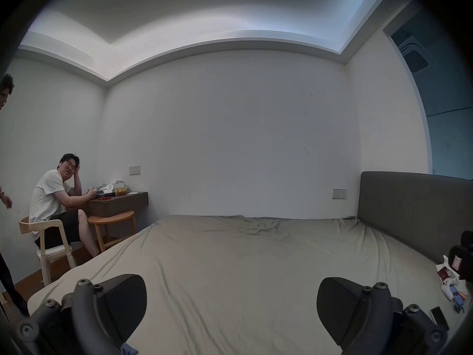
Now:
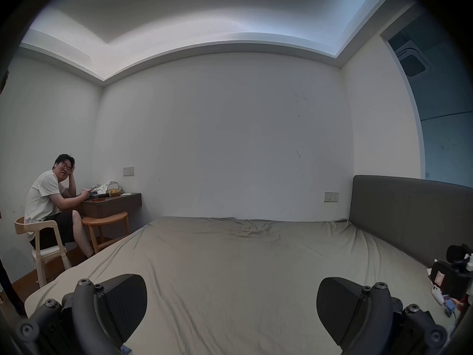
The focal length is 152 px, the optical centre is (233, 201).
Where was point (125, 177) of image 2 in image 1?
[132, 176]
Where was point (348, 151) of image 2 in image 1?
[355, 147]
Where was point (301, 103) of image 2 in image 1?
[307, 99]
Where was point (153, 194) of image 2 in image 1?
[159, 192]
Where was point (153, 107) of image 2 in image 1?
[159, 106]
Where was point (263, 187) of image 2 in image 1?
[271, 184]
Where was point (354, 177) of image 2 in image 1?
[361, 174]
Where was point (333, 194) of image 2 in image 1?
[341, 191]
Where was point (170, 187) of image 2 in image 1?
[176, 186]
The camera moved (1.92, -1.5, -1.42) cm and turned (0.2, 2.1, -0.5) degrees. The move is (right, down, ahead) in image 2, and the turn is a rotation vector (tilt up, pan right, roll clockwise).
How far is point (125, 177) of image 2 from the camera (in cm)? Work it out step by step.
Match in image 1: (132, 176)
Lens distortion: too large to triangulate
Depth by eye ≈ 145.4 cm
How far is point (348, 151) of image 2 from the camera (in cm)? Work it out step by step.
Match in image 1: (355, 147)
Lens distortion: too large to triangulate
Depth by eye ≈ 123.7 cm
